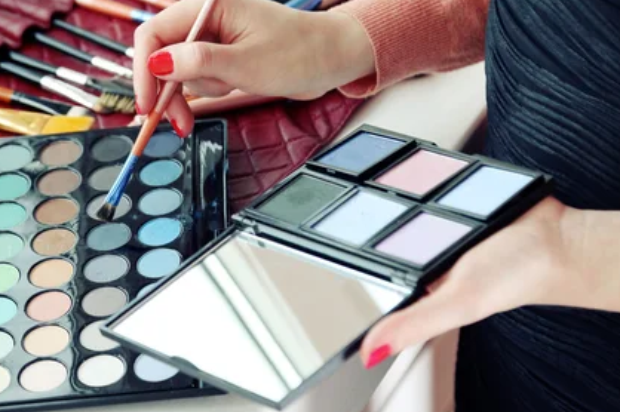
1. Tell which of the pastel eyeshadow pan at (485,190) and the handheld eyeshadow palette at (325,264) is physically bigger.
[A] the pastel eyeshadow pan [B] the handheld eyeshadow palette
B
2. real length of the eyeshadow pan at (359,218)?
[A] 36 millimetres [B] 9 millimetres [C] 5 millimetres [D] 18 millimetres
A
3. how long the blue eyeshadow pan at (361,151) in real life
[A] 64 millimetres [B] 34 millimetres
B
